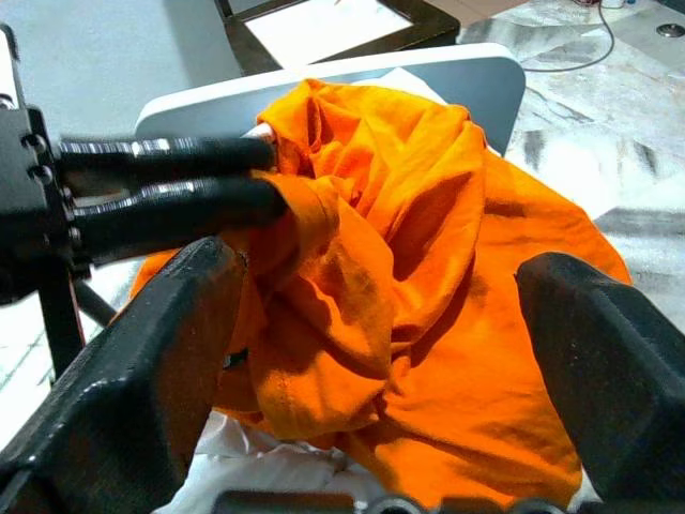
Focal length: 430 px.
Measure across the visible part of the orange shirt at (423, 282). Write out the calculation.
Actual size ≈ 21.9 cm
Opposite edges: (374, 474), (467, 112)
Size in pixels = √((467 − 374)² + (474 − 112)²) = 374 px
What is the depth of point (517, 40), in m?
1.49
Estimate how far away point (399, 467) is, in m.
0.21
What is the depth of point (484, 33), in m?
1.54
